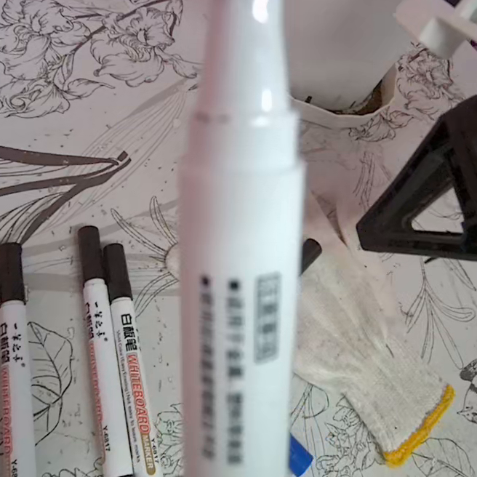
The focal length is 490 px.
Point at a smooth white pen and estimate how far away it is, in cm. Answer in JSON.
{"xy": [239, 165], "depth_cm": 4.7}
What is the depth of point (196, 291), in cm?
5.2
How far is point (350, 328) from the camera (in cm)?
32.9
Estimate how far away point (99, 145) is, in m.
0.343
